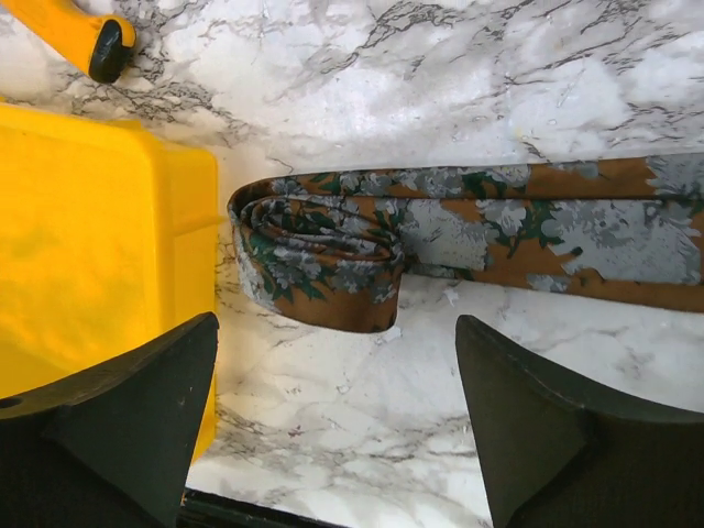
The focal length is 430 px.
How far from the camera would you say the spot at pixel x=649, y=31 is, in centimetres?

Its depth is about 15.7 cm.

Along the viewing direction, how far away is the spot at pixel x=470, y=433, in centimetres?

I'd say 24.1 cm.

Find out if the spot at pixel x=647, y=41 is farther than 40 cm from the camera

Nope.

Estimate depth: the spot at pixel x=550, y=220. (in centimetres)

It's roughly 17.7 cm from the lens.

How far back from the lens is the spot at pixel x=405, y=494, in centimetres?

Around 27.4 cm.

